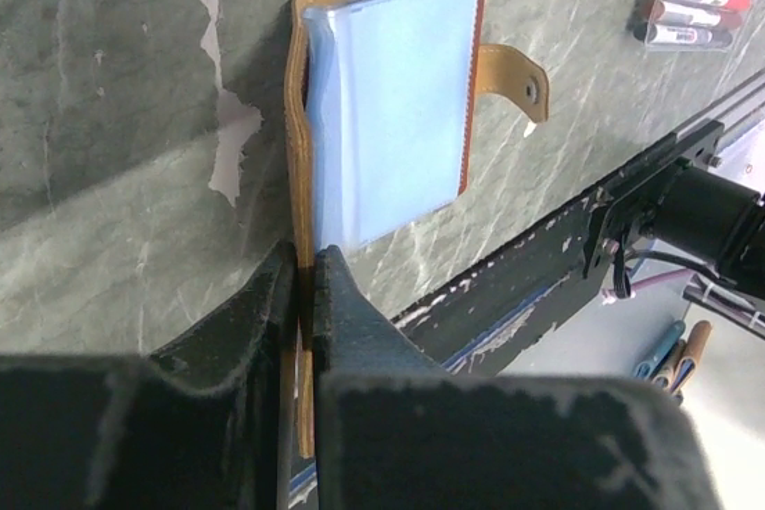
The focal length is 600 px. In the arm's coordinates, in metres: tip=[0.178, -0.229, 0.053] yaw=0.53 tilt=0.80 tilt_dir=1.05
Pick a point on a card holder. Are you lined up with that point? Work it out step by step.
Card holder: at (391, 67)
Where the gripper would land if lowered straight down: (206, 175)
Offset right in the image ≈ 0.061 m
Offset up in the image ≈ 0.026 m
Image right, in the arm's axes = (cos(yaw), sin(yaw)) = (cos(0.53), sin(0.53)) = (0.863, 0.506)
Image up, in the arm's axes = (-sin(yaw), cos(yaw)) = (-0.506, 0.863)
Move = offset right × image right + offset up × image up = 0.061 × (0.863, 0.506) + 0.026 × (-0.506, 0.863) = (0.039, 0.053) m
Target = tip + move = (0.178, -0.229) + (0.039, 0.053) = (0.217, -0.176) m
Distance to move = √(0.039² + 0.053²) = 0.066 m
Lined up (within 0.02 m)? 0.066 ≥ 0.02, so no
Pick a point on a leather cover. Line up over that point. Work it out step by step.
Leather cover: at (506, 74)
Where the gripper would land if lowered straight down: (206, 175)
Offset right in the image ≈ 0.124 m
Offset up in the image ≈ 0.010 m
Image right, in the arm's axes = (cos(yaw), sin(yaw)) = (cos(0.53), sin(0.53)) = (0.863, 0.506)
Image up, in the arm's axes = (-sin(yaw), cos(yaw)) = (-0.506, 0.863)
Move = offset right × image right + offset up × image up = 0.124 × (0.863, 0.506) + 0.010 × (-0.506, 0.863) = (0.102, 0.071) m
Target = tip + move = (0.178, -0.229) + (0.102, 0.071) = (0.280, -0.158) m
Distance to move = √(0.102² + 0.071²) = 0.124 m
Already lined up (within 0.02 m)? 0.124 ≥ 0.02, so no
